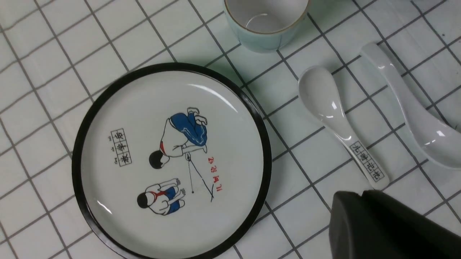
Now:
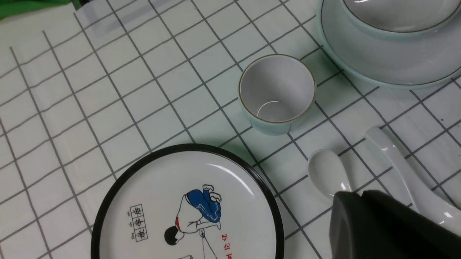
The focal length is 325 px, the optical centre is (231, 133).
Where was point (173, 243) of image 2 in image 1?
[159, 167]
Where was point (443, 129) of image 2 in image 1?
[444, 45]
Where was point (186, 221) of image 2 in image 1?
[170, 145]
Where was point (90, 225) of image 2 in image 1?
[70, 151]
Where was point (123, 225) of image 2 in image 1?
[105, 150]
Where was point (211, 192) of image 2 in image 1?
[196, 116]
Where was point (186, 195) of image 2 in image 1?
[169, 119]
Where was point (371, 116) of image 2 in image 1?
[368, 31]
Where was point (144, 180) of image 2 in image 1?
[124, 103]
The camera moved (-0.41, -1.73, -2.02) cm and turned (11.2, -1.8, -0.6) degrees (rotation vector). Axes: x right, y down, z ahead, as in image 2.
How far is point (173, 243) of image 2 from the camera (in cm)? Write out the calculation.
Match in image 1: (159, 167)
Lens distortion: small
Without the rotation = (159, 167) rotated by (-11.2, 1.8, 0.6) degrees = (166, 232)
Parallax in y = 232 - 243 = -11 px
Pixels from centre = 232 - 133 = 99 px
Depth = (focal length * move down - pixels from centre * move ahead) / parallax = (325 * (-1.73) - 99 * (-2.02)) / (-11) = (-562.25 - (-199.98)) / (-11) = -362.27 / (-11) = 32.9 cm
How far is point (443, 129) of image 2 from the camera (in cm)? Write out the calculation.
Match in image 1: (444, 45)
Lens distortion: small
Without the rotation = (444, 45) rotated by (-11.2, 1.8, 0.6) degrees = (452, 112)
Parallax in y = 112 - 129 = -17 px
Pixels from centre = 112 - 133 = -21 px
Depth = (focal length * move down - pixels from centre * move ahead) / parallax = (325 * (-1.73) - (-21) * (-2.02)) / (-17) = (-562.25 - 42.42) / (-17) = -604.67 / (-17) = 35.6 cm
